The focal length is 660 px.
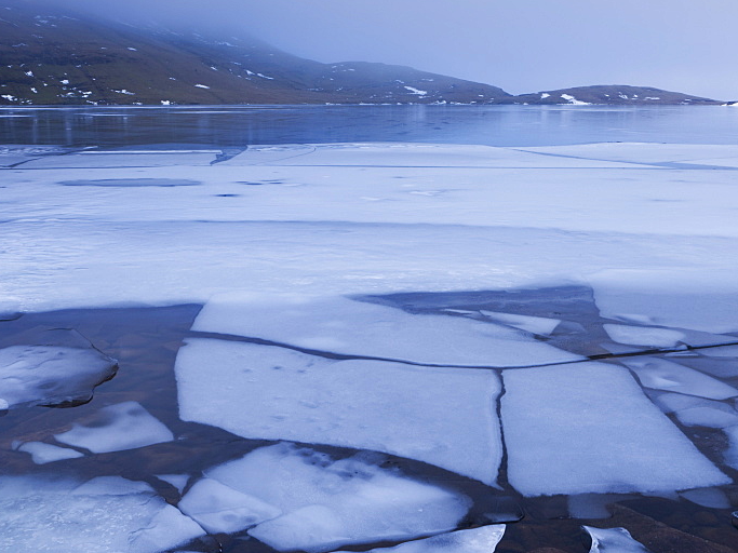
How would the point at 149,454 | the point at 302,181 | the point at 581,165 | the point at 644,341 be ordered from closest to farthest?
1. the point at 149,454
2. the point at 644,341
3. the point at 302,181
4. the point at 581,165

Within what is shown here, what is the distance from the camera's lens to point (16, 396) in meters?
2.23

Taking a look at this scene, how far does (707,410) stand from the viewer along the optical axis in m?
2.16

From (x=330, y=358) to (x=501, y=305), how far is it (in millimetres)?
1030

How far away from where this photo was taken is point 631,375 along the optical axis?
2424 mm

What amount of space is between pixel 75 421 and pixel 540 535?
1431 mm

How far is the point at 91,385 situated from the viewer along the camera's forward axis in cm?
233

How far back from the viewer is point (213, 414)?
212 centimetres

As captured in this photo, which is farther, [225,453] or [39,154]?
[39,154]

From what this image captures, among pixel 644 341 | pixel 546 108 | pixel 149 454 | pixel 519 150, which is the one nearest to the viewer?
pixel 149 454

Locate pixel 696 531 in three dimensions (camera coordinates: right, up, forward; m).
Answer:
(0.76, -0.60, 1.58)

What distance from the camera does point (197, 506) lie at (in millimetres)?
1654

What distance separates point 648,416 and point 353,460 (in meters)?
0.96

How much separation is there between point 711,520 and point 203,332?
78.3 inches

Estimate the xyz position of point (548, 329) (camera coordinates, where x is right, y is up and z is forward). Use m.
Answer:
(0.78, -0.23, 2.89)

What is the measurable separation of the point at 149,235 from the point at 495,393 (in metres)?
3.22

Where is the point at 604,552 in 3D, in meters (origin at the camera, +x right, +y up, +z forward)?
(0.52, -0.61, 1.50)

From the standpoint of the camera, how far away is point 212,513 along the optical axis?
1.62 metres

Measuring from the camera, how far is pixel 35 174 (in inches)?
334

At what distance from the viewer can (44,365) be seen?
2.48 metres

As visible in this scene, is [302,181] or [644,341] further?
[302,181]

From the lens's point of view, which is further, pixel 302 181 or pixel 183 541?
pixel 302 181

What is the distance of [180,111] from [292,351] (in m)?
46.2
